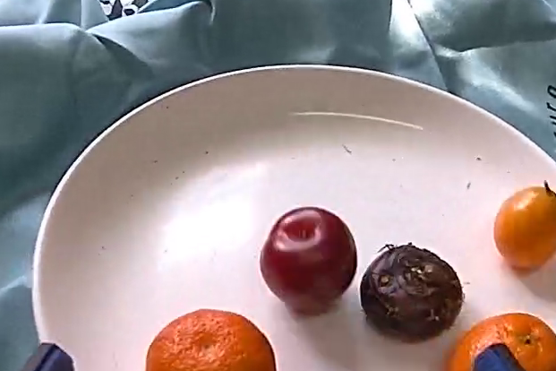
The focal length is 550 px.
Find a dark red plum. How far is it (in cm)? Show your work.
Position in the image: (307, 261)
Endpoints: (275, 295), (344, 222)
Span in pixels = √((344 - 275)² + (295 - 222)²) = 100 px
Actual span ≈ 3.9 cm
Depth = focal length × actual span / span in pixels = 550 × 3.9 / 100 = 21.4 cm
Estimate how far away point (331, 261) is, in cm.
20.9
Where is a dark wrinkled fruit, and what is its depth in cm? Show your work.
Position in the image: (412, 292)
Endpoints: (364, 272), (456, 317)
Span in pixels = √((456 - 364)² + (317 - 272)²) = 102 px
Actual span ≈ 4.2 cm
Depth = focal length × actual span / span in pixels = 550 × 4.2 / 102 = 22.6 cm
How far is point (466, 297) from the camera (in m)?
0.235
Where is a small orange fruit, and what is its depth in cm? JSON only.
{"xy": [528, 227], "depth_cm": 22.8}
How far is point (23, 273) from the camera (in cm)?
23.5
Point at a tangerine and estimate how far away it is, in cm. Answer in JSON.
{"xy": [210, 370], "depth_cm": 17.0}
